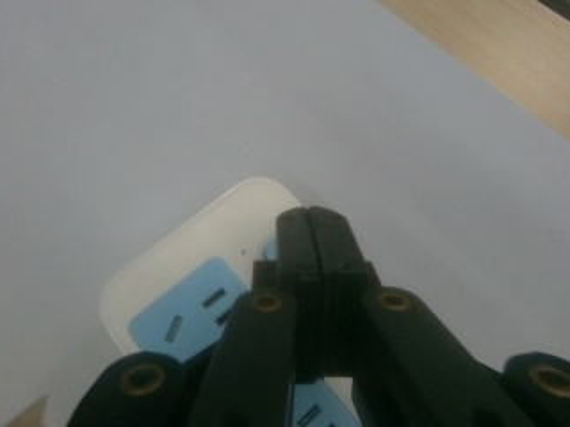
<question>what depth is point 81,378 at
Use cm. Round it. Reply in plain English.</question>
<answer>Point 81,378 has a depth from the camera of 13 cm.</answer>
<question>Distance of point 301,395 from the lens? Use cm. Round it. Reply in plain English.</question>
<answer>In camera coordinates, point 301,395 has a depth of 9 cm.</answer>
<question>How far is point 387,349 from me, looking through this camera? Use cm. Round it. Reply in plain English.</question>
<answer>From the viewpoint of this photo, point 387,349 is 6 cm away.</answer>
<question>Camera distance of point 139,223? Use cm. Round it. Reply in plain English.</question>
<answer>The camera is separated from point 139,223 by 16 cm.</answer>
